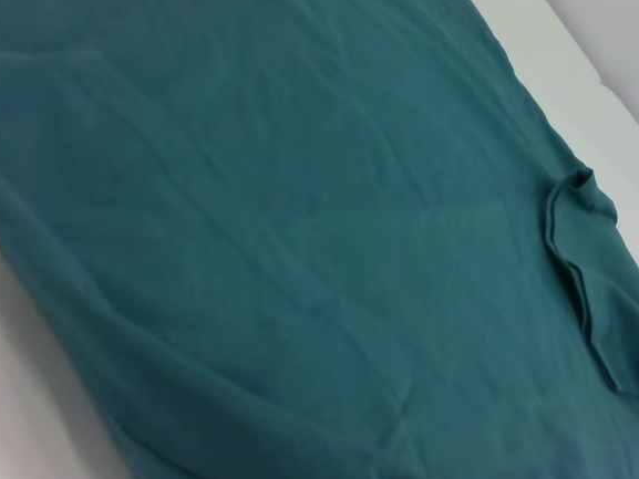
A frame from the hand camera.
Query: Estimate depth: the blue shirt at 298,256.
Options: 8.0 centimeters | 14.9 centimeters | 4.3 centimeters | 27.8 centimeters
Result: 27.8 centimeters
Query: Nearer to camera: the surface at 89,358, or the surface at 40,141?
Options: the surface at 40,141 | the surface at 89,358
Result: the surface at 89,358
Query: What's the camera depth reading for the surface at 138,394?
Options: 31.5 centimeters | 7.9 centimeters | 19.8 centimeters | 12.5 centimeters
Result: 19.8 centimeters
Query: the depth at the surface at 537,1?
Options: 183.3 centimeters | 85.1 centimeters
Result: 85.1 centimeters
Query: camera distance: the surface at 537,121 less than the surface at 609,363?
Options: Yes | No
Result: No
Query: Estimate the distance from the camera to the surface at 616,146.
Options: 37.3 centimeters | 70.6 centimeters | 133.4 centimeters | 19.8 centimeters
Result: 70.6 centimeters
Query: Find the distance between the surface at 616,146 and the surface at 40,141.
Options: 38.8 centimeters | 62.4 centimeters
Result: 62.4 centimeters
